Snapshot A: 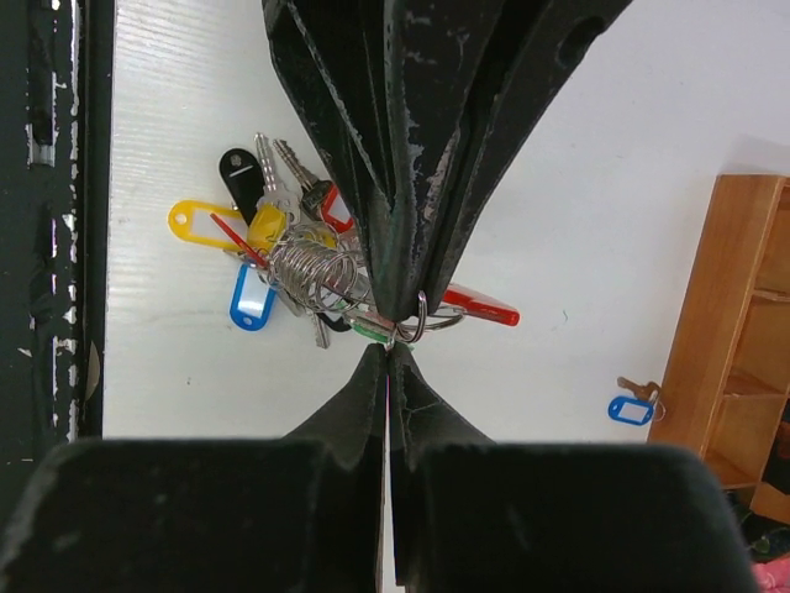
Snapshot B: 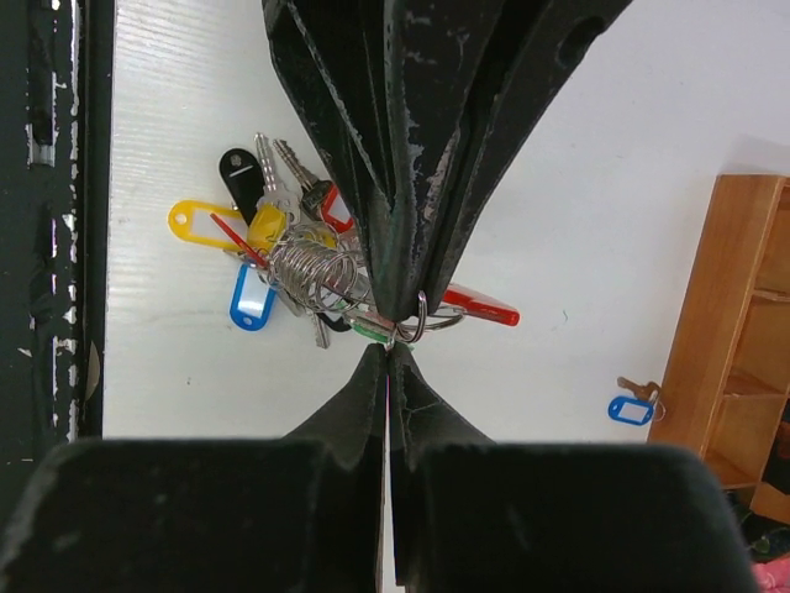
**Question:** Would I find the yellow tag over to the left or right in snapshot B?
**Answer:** left

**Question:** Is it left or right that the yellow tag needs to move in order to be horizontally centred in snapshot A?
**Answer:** right

